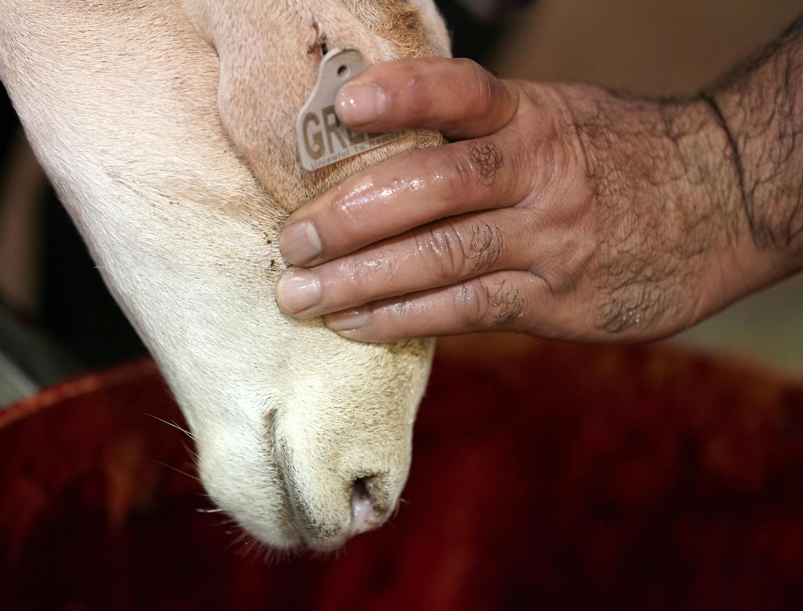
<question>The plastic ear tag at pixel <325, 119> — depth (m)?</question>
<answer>0.423 meters</answer>
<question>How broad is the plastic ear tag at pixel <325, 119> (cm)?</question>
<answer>4.6 centimeters</answer>
